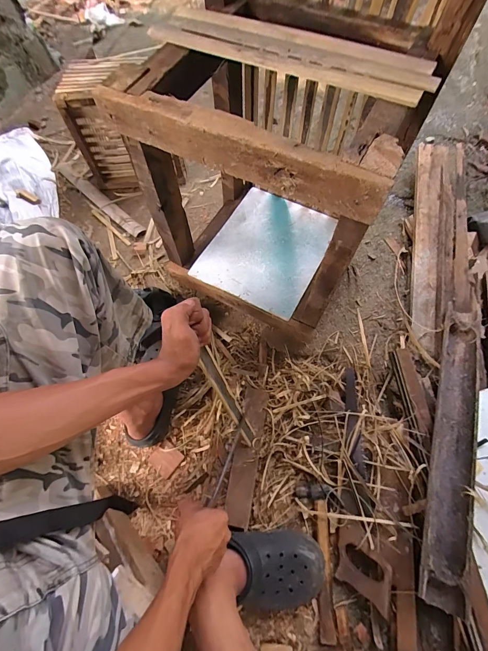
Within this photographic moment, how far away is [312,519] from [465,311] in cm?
61.7

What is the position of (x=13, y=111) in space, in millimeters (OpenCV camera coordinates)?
(-962, -900, 1266)

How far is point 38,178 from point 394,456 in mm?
1335

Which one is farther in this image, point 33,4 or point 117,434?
point 33,4

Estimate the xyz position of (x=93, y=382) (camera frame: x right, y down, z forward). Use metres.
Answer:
(-0.182, 0.068, 0.386)

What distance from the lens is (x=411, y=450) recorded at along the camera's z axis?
663mm

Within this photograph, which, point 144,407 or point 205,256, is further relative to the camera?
point 205,256

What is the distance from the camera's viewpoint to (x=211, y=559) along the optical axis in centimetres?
46.6

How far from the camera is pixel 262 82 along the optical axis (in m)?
0.65

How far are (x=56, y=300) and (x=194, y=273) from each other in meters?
0.43

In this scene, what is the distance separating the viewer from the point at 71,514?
39.6 centimetres

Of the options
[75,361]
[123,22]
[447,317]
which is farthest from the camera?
[123,22]

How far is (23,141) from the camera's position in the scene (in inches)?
45.06

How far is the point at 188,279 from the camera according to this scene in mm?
816

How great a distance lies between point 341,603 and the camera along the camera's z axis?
0.62m

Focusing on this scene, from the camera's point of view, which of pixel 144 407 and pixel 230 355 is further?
pixel 230 355

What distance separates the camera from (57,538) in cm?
37.8

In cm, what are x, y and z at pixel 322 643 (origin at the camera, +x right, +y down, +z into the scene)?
(13.8, 55.9, 59.3)

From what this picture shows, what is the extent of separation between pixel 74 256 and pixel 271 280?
48.2cm

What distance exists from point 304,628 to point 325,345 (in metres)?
0.56

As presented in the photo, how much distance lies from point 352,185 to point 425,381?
0.56 meters

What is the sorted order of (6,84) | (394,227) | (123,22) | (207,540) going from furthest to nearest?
(123,22) > (6,84) > (394,227) > (207,540)

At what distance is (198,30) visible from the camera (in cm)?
44.9
